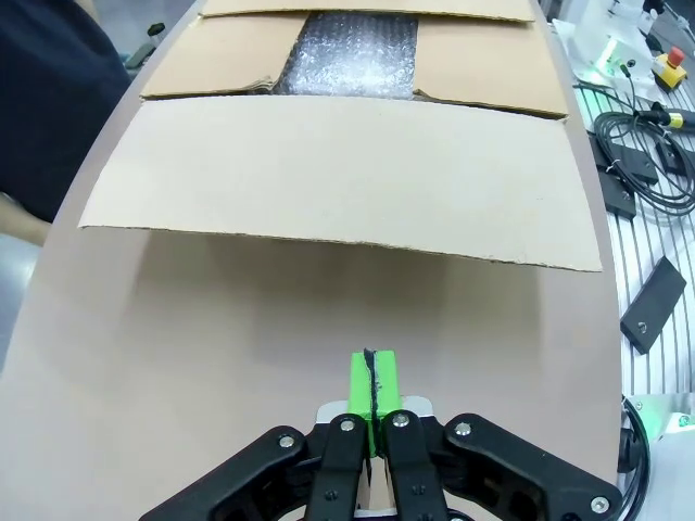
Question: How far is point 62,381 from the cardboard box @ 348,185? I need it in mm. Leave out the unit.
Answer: 282

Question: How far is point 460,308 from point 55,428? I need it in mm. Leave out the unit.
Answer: 360

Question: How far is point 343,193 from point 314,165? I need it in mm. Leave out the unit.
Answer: 30

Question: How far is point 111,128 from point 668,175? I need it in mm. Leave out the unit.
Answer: 854

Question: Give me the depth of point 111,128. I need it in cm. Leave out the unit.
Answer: 40.7

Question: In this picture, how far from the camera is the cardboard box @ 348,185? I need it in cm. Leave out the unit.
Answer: 23.5

